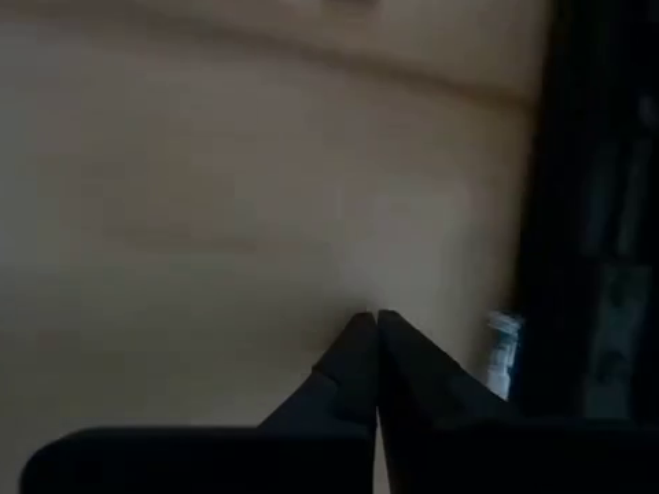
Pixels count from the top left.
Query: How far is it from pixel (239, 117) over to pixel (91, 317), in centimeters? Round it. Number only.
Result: 5
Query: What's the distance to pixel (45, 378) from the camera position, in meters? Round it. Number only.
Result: 0.08
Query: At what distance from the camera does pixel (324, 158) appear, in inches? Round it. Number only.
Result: 4
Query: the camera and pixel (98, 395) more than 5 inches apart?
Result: No.
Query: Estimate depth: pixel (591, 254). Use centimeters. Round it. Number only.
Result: 11
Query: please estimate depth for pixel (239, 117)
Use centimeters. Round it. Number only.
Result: 9
